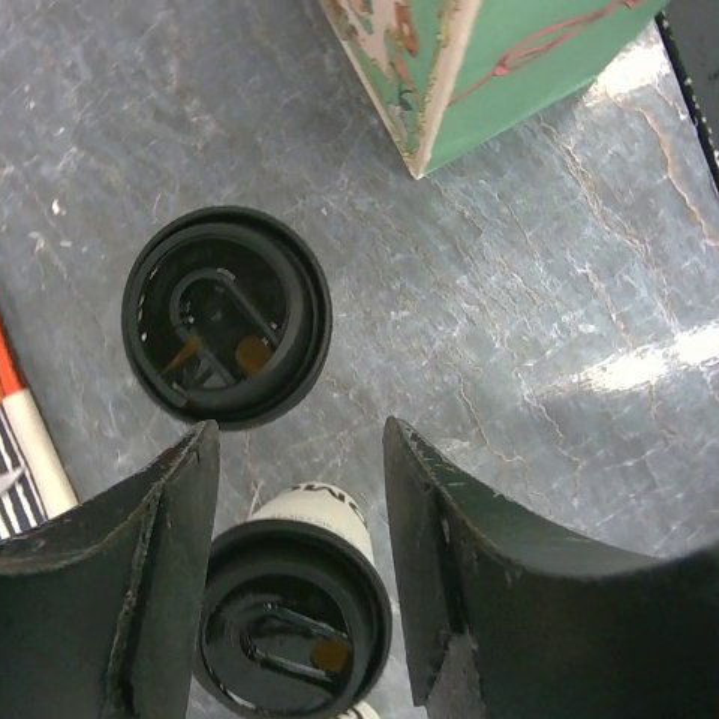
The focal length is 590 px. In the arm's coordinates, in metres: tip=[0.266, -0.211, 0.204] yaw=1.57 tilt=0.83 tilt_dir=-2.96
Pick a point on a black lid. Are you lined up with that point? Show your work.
Black lid: at (228, 313)
Spot straight below the gripper: (371, 370)
Error right in the image ≈ -0.044 m
Error up in the image ≈ 0.032 m
Image right, in the arm's axes = (cos(yaw), sin(yaw)) = (cos(1.57), sin(1.57)) = (0.001, 1.000)
Image up, in the arm's axes = (-sin(yaw), cos(yaw)) = (-1.000, 0.001)
Move = error right * image right + error up * image up = -0.044 * (0.001, 1.000) + 0.032 * (-1.000, 0.001) = (-0.032, -0.044) m
New position = tip + move = (0.266, -0.211) + (-0.032, -0.044) = (0.234, -0.255) m
Length of the move = sqrt((-0.032)^2 + (-0.044)^2) = 0.054 m
Lined up (within 0.02 m)? 0.054 >= 0.02, so no
